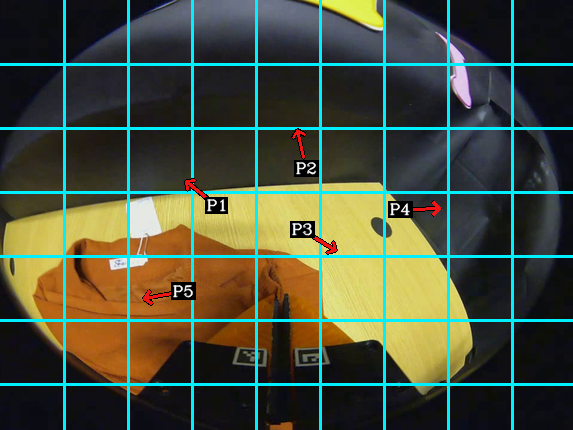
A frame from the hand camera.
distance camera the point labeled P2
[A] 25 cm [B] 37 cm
A
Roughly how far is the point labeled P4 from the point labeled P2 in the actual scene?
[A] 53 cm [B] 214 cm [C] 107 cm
A
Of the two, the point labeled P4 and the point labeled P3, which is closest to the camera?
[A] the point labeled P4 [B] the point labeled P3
B
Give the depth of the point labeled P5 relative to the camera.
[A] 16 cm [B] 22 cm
A
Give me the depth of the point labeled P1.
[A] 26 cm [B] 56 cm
A
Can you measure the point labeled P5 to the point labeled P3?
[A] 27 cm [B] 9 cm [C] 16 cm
A
